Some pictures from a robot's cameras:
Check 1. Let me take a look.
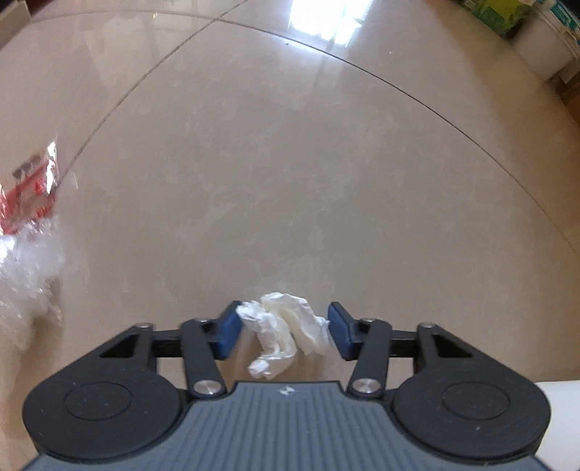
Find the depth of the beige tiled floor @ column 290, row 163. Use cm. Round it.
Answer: Around 19cm.
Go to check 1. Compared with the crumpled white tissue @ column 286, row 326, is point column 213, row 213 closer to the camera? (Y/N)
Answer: N.
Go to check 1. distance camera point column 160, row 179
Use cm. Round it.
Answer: Around 17cm.
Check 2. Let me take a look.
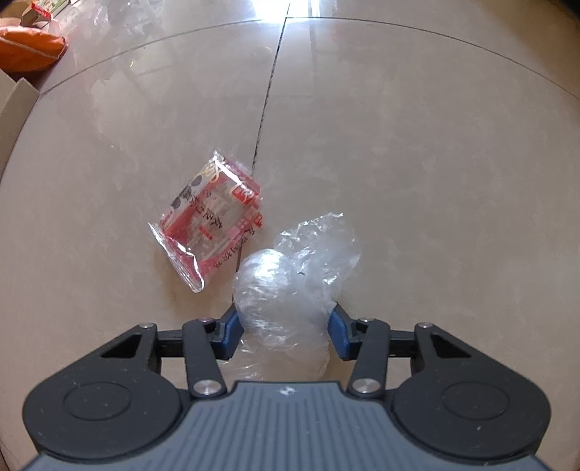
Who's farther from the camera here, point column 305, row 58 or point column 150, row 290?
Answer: Point column 305, row 58.
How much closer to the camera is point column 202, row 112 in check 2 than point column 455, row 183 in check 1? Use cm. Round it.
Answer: 4cm.
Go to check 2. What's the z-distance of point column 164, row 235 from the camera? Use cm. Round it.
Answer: Around 16cm.
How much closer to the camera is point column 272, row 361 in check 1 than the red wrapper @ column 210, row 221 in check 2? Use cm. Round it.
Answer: 4cm.
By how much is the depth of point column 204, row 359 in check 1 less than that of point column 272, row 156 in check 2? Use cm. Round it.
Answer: 10cm.
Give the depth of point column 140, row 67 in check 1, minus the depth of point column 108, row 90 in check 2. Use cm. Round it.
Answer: -3cm.
